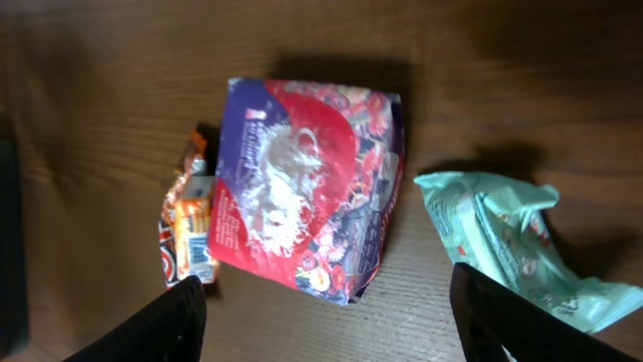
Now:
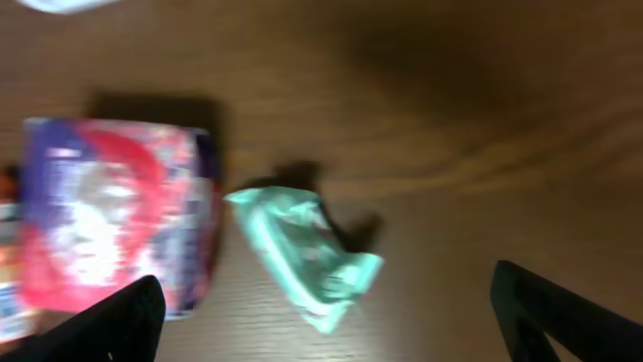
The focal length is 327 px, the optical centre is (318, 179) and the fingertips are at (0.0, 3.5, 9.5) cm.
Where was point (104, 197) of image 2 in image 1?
[295, 165]
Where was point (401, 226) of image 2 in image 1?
out of view
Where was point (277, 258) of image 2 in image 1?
[486, 264]
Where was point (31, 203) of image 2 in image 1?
[227, 162]
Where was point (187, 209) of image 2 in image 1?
[375, 188]
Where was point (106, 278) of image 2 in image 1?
[287, 249]
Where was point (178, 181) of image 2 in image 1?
[369, 155]
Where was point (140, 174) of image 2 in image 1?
[330, 143]
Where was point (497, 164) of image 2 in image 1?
out of view
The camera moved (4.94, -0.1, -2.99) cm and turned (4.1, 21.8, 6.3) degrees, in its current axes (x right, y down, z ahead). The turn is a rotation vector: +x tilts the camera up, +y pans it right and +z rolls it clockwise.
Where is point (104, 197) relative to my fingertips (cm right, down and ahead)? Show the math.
Same point in image 1: (295, 165)
Lens distortion: small
With the camera's turn undone = (295, 165) rotated by (-4.1, -21.8, -6.3) degrees = (160, 199)
Disparity in x = 160 - 104 = 56 px
Pixels from centre = 160 - 318 = -158 px
Depth = (focal length × move right - pixels from centre × move ahead) / disparity = (327 × 4.94 - (-158) × (-2.99)) / 56 = (1615.38 - 472.42) / 56 = 1142.96 / 56 = 20.4 cm
Right of the camera = (x - centre x) × depth / focal length = (104 - 318) × 20.4 / 327 = -13.4 cm
Down from the camera = (y - centre y) × depth / focal length = (197 - 179) × 20.4 / 327 = 1.1 cm
From the fingertips = (right, down, depth) - fingertips = (-13.4, 1.1, 20.4) - (0.0, 3.5, 9.5) = (-13.4, -2.4, 10.9) cm
Is that point where the fingertips would close? no
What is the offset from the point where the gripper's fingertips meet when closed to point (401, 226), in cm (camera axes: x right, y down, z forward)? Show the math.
Same point in image 1: out of view, so can't triangulate
Estimated depth ≈ 25.0 cm
Right of the camera = (x - centre x) × depth / focal length = (401 - 318) × 25.0 / 327 = 6.3 cm
Down from the camera = (y - centre y) × depth / focal length = (226 - 179) × 25.0 / 327 = 3.6 cm
From the fingertips = (right, down, depth) - fingertips = (6.3, 3.6, 25.0) - (0.0, 3.5, 9.5) = (6.3, 0.1, 15.5) cm
Is that point where the fingertips would close? no
